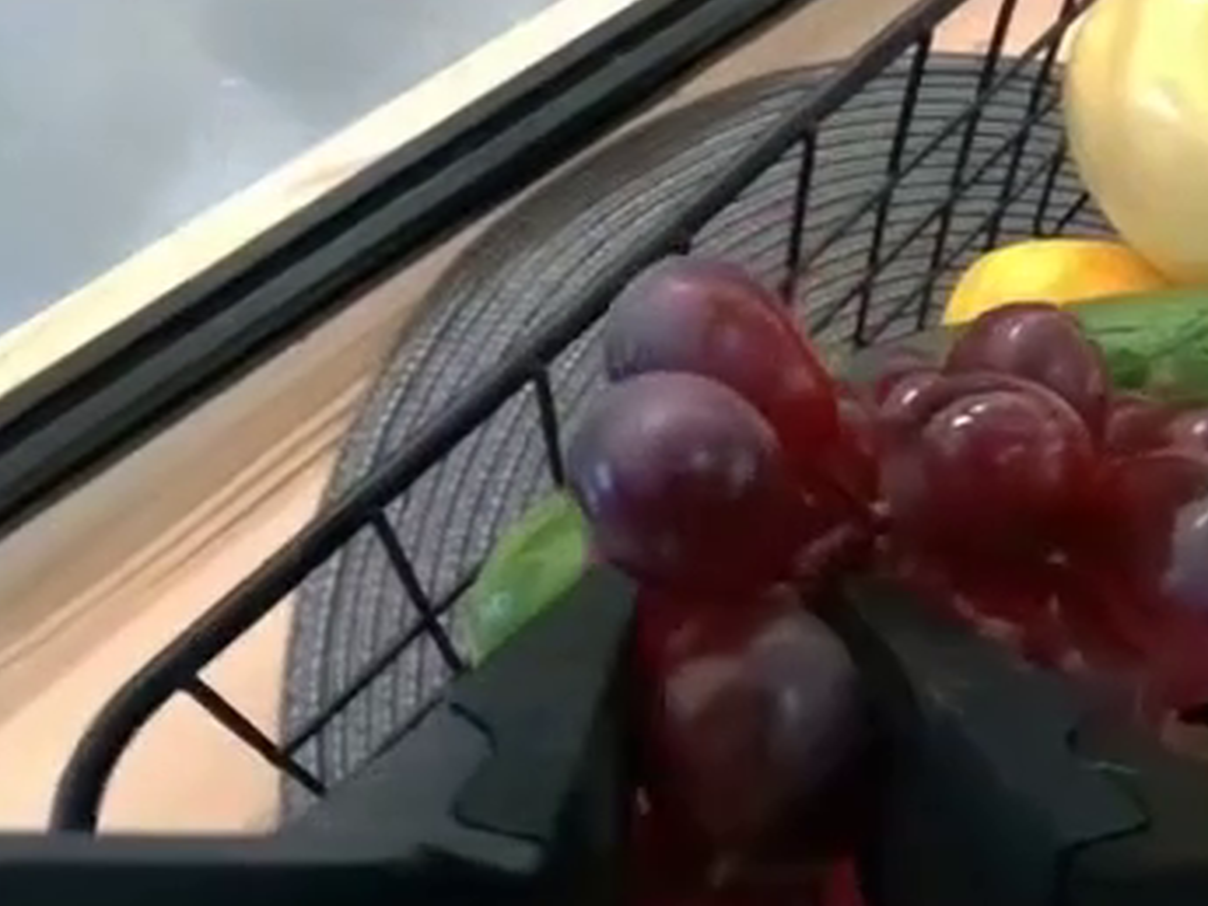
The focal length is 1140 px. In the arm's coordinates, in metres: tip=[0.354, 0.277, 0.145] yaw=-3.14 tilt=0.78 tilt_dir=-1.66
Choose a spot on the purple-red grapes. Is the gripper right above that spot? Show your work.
Purple-red grapes: at (915, 494)
Spot straight below the gripper: (750, 617)
Gap right in the image ≈ 0.013 m
Gap up in the image ≈ 0.009 m
Image right, in the arm's axes = (cos(yaw), sin(yaw)) = (cos(-3.14), sin(-3.14)) = (-1.000, -0.002)
Image up, in the arm's axes = (-sin(yaw), cos(yaw)) = (0.002, -1.000)
Move = gap right × image right + gap up × image up = 0.013 × (-1.000, -0.002) + 0.009 × (0.002, -1.000) = (-0.013, -0.009) m
Target = tip + move = (0.354, 0.277) + (-0.013, -0.009) = (0.341, 0.268) m
Distance to move = √((-0.013)² + (-0.009)²) = 0.016 m
Lined up (within 0.02 m)? 0.016 < 0.02, so yes
